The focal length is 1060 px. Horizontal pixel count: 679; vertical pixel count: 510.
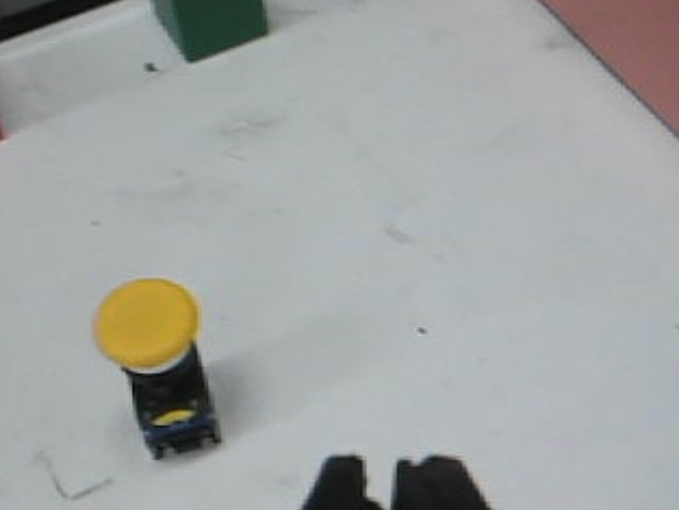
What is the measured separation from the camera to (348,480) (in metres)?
0.12

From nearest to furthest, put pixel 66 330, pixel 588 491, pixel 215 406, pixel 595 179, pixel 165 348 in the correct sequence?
pixel 165 348
pixel 588 491
pixel 215 406
pixel 66 330
pixel 595 179

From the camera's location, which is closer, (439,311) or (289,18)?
(439,311)

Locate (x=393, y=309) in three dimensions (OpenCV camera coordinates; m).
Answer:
(0.024, 0.024, 0.469)

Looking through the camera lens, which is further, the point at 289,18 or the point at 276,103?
the point at 289,18

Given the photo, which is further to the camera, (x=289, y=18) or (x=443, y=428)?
(x=289, y=18)

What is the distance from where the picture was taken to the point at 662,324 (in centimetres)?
45.3

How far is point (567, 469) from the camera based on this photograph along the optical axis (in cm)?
41.3

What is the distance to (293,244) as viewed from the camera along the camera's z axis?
1.627 feet

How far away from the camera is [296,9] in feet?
1.95

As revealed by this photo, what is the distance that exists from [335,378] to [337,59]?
7.79 inches

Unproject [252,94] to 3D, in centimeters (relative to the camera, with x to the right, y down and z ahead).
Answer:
(-4.5, -8.3, 55.8)

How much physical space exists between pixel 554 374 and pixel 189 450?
153 millimetres

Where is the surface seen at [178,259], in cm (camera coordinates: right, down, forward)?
(-7.3, 0.2, 49.4)

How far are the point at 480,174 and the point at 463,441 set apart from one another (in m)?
0.15

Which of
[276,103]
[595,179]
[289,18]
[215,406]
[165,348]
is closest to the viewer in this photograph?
[165,348]

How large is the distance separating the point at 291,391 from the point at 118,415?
7.2 cm

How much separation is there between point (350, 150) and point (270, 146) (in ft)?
0.13

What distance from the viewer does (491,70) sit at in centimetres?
55.7

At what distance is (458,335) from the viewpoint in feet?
1.50

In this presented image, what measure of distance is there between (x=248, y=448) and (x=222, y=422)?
17 mm

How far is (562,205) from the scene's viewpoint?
1.635 ft

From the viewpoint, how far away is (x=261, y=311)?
473mm
